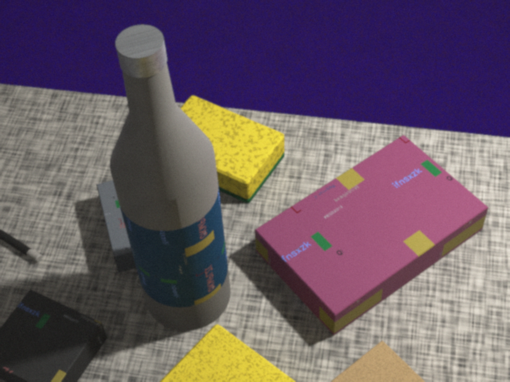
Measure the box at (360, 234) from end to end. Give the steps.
Actual span ~ 18.1 cm
Endpoints: (289, 286), (448, 172)
Span in the image = sqrt((448 - 289)**2 + (286 - 172)**2) = 196 px
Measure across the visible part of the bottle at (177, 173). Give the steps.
Actual span ~ 7.4 cm
Endpoints: (115, 190), (215, 164)
Span in the image = sqrt((215 - 115)**2 + (190 - 164)**2) = 103 px
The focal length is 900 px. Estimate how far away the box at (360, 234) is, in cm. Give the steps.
Distance = focal length * actual span / span in the image = 900 * 18.1 / 196 = 83.1 cm
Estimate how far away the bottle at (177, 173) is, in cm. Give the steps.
Distance = focal length * actual span / span in the image = 900 * 7.4 / 103 = 64.7 cm
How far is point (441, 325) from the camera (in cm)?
76.4
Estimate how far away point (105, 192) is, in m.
0.831
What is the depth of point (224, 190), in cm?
85.6
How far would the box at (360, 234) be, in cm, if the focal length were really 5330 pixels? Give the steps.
Distance = focal length * actual span / span in the image = 5330 * 18.1 / 196 = 492.2 cm
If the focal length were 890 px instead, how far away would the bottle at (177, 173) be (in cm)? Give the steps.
Distance = focal length * actual span / span in the image = 890 * 7.4 / 103 = 63.9 cm
